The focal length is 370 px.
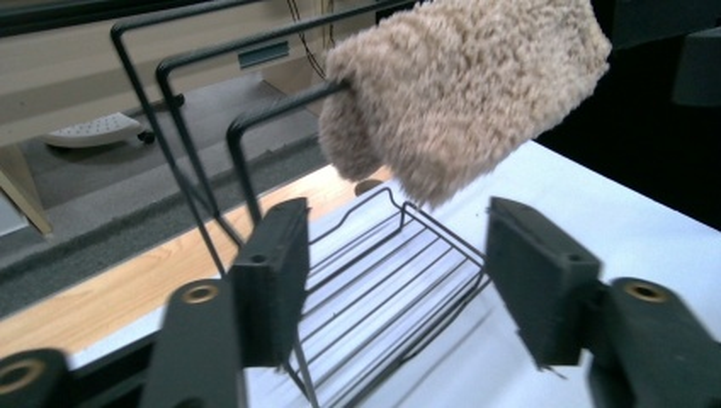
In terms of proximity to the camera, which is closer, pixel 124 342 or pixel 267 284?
pixel 267 284

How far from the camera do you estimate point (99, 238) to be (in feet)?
3.96

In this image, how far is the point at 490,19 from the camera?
131mm

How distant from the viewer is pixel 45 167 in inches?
57.39

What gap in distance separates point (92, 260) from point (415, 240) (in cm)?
116.2

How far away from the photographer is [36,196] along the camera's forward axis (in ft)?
4.25

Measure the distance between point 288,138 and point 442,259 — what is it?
1352 millimetres

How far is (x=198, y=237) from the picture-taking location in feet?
1.44

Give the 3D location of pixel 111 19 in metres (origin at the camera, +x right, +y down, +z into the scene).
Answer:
(-0.524, -0.388, 0.767)

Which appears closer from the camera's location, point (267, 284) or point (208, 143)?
point (267, 284)

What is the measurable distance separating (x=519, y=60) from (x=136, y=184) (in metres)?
1.56

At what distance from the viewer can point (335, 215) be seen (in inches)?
17.53

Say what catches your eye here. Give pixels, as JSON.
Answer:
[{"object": "beige towel", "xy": [463, 90]}]

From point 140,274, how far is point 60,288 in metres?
0.94

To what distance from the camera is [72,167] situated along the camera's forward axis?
1461 millimetres

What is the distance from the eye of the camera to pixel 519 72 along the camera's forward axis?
137 millimetres

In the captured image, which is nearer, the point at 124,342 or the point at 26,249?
the point at 124,342

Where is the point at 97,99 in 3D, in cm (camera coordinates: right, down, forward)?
(-80.4, -32.0, 111.8)
